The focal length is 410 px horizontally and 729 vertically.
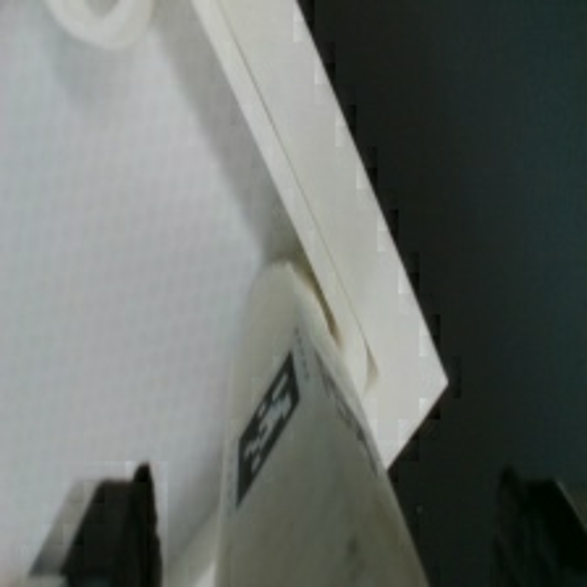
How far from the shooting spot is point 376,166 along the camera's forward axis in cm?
18.0

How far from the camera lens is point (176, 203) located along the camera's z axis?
17.1 centimetres

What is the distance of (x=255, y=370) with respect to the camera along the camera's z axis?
126 millimetres

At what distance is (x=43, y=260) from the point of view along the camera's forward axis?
168 millimetres

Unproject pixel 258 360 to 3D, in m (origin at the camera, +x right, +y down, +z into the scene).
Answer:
(-0.012, 0.012, 0.128)

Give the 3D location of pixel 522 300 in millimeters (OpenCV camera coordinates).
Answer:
(106, 3, 197)

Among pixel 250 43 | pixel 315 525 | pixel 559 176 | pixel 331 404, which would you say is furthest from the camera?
pixel 559 176

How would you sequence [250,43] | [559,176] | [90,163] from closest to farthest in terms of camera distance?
[250,43], [90,163], [559,176]

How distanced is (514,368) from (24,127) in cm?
22.2

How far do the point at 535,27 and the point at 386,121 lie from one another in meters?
0.069

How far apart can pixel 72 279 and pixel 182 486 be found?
68 millimetres

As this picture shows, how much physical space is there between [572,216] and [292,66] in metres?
0.142

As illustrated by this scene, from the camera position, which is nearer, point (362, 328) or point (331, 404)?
point (331, 404)

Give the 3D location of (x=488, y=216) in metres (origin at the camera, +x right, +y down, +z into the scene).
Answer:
(0.087, -0.019, 0.189)

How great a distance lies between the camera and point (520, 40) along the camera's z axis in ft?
0.592

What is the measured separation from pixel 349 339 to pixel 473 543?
10.7cm

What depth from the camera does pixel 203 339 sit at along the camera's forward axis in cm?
18.0

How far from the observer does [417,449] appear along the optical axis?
201 mm

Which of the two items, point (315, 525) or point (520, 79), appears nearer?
point (315, 525)

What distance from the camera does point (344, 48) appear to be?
0.172 m

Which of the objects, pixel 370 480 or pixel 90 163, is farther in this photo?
pixel 90 163

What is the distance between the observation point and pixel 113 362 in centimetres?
17.7

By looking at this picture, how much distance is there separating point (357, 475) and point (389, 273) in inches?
3.68
